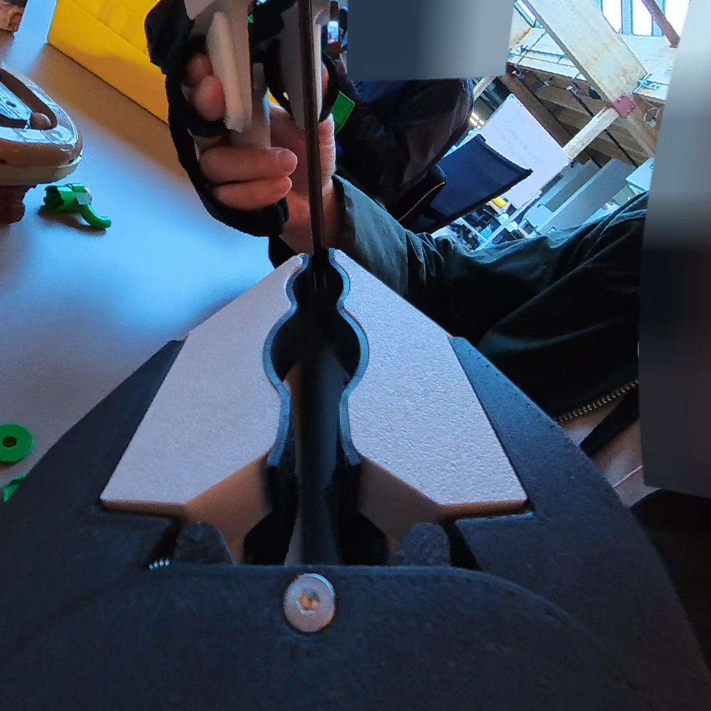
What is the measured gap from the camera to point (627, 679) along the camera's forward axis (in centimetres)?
5.2

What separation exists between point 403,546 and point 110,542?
40 mm

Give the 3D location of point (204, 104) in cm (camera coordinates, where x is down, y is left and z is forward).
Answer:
(-12.0, 7.2, 18.9)

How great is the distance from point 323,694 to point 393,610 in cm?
1.1

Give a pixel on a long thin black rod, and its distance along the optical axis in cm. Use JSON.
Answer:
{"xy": [307, 66], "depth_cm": 11.9}

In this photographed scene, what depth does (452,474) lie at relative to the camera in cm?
7.3

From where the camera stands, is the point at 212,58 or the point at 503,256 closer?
the point at 212,58

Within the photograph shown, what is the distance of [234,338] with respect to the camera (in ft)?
0.312

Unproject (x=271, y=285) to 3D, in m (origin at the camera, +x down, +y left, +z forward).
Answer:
(-0.019, 0.022, 0.111)

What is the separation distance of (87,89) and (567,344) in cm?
48.8

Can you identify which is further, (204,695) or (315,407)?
(315,407)

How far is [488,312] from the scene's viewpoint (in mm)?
421

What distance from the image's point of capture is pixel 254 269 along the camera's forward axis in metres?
0.382

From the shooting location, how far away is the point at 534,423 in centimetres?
8.1

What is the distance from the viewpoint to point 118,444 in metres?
0.073

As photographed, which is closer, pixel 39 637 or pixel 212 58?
pixel 39 637

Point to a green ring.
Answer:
[8, 443]

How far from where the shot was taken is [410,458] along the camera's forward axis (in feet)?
0.244

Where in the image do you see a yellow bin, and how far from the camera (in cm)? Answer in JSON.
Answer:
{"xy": [104, 27], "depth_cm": 37.9}

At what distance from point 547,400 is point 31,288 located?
1.093ft
